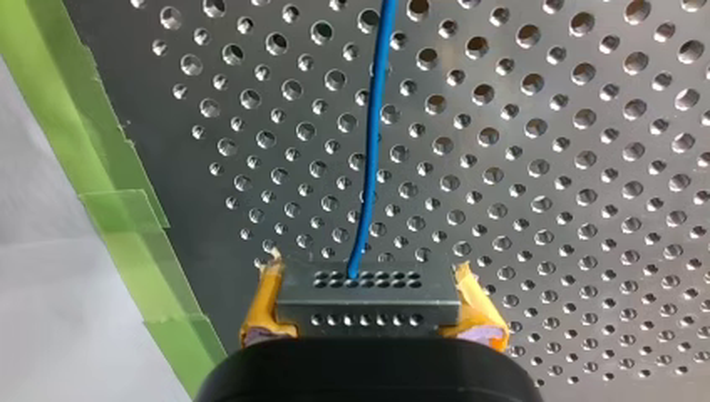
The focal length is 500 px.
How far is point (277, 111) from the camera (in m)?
0.230
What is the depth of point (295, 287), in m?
0.116
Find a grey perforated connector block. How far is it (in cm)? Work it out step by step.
Position in the image: (401, 302)
Endpoints: (279, 296), (459, 303)
Apparent size = √((459 - 279)² + (303 - 296)²) = 180 px
Real size ≈ 4.0 cm
Depth = focal length × real size / apparent size = 500 × 4.0 / 180 = 11.1 cm
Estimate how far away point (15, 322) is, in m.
0.337
